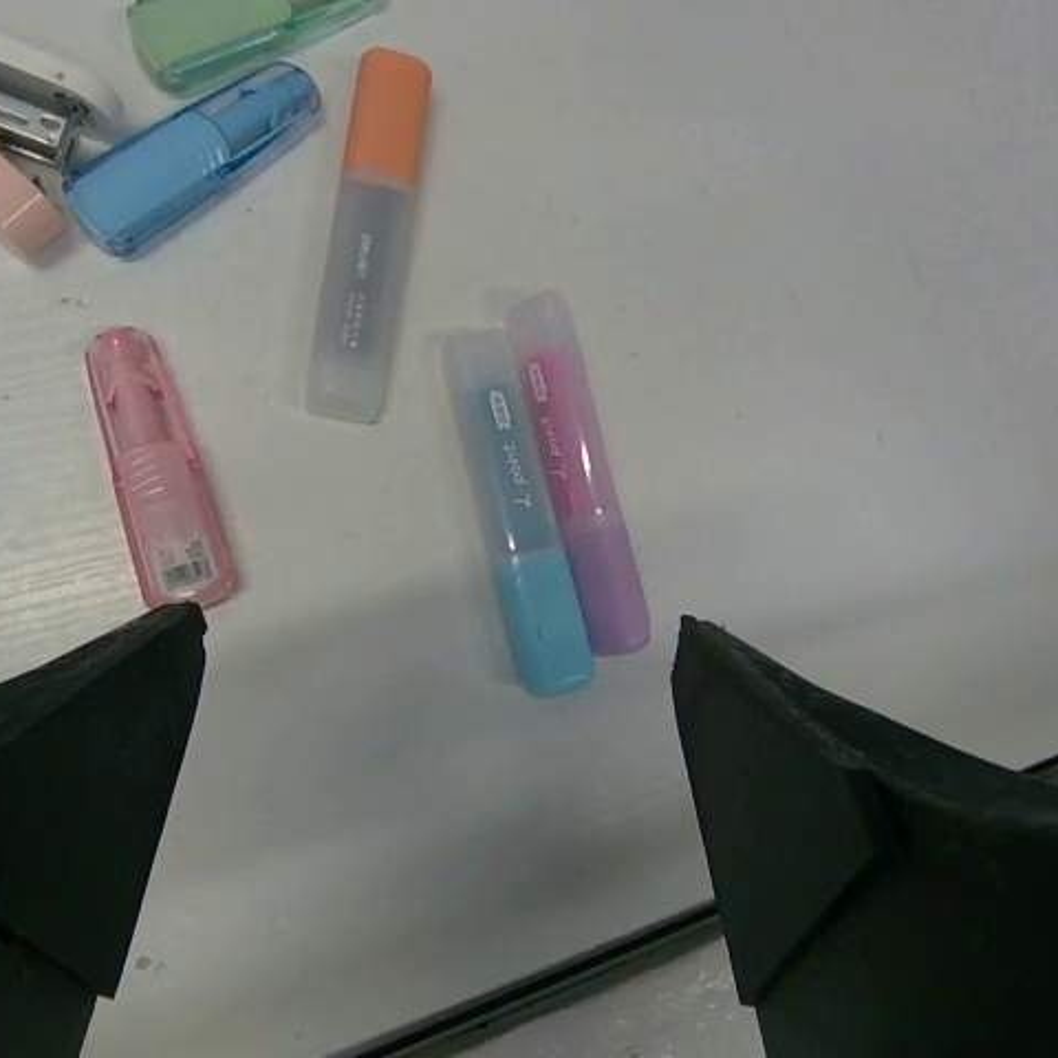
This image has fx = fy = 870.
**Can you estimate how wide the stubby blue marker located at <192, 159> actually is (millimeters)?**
approximately 25 millimeters

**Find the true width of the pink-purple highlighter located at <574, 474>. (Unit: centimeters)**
approximately 2.1 centimeters

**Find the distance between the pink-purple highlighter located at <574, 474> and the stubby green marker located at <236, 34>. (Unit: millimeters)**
approximately 171 millimeters

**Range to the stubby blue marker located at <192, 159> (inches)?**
approximately 10.1 inches

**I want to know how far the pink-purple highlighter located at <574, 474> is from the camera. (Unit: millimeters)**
approximately 274 millimeters

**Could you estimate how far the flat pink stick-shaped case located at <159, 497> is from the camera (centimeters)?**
approximately 24.5 centimeters

